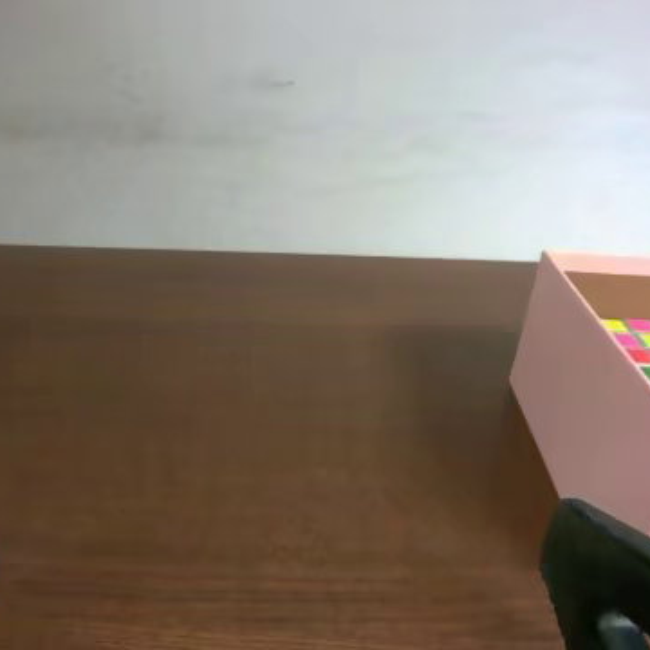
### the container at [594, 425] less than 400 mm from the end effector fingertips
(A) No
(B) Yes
B

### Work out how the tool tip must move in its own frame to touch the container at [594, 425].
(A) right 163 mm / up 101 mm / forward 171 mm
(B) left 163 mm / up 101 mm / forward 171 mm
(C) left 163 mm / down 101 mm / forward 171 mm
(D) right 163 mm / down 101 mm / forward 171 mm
D

